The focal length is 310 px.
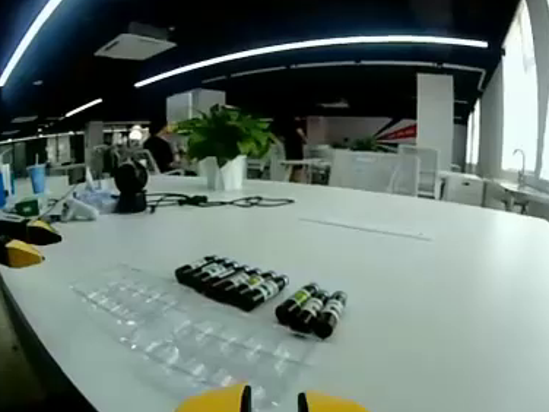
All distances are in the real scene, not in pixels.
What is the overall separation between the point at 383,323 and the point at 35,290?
0.432 meters

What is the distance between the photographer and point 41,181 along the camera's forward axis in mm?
1230

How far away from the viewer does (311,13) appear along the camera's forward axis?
11.653ft

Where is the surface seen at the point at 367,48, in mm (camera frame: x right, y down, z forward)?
(1543, -2736, 4628)

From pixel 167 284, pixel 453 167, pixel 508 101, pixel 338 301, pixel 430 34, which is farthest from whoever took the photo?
pixel 453 167

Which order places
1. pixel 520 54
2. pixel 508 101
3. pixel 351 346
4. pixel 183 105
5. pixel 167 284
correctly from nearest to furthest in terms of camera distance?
pixel 351 346 < pixel 167 284 < pixel 520 54 < pixel 508 101 < pixel 183 105

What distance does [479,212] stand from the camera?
888 mm

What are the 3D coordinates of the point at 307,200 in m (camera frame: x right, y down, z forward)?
(0.103, -0.017, 0.965)

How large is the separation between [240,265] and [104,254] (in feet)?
0.778

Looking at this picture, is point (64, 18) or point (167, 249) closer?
point (167, 249)

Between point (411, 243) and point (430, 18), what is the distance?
4.080 meters

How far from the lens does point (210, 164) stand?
3.787ft

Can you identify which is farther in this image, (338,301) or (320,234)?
(320,234)

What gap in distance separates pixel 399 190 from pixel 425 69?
15.936 ft

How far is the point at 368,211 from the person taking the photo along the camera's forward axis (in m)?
0.821

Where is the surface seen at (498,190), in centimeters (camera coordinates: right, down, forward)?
(184.8, -17.9, 206.1)

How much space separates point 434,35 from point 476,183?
2.513 meters

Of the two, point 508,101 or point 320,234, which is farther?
point 508,101

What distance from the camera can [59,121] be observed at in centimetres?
557.3

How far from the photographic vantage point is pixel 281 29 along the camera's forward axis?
4.069 metres

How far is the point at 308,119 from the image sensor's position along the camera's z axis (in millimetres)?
6272

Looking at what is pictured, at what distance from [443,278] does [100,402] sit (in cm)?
42.6

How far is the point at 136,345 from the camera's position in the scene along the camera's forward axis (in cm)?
23.0
